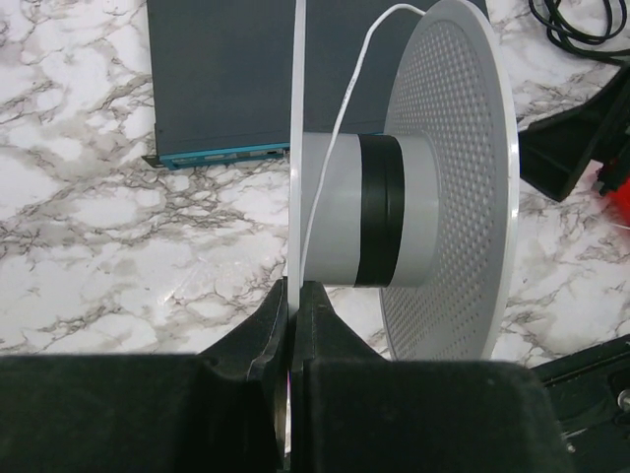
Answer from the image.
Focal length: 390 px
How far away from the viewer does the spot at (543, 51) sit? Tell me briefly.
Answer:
I'd estimate 553 millimetres.
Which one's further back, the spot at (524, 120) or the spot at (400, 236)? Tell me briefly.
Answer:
That would be the spot at (524, 120).
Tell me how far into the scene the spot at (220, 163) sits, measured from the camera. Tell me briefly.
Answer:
500 millimetres.
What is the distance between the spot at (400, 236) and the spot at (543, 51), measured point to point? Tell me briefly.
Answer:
It comes to 553 millimetres.
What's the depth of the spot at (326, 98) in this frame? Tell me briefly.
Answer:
I'd say 479 millimetres.
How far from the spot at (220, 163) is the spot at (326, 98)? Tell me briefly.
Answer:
My estimate is 159 millimetres.
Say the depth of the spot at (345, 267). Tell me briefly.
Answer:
180 millimetres, roughly.
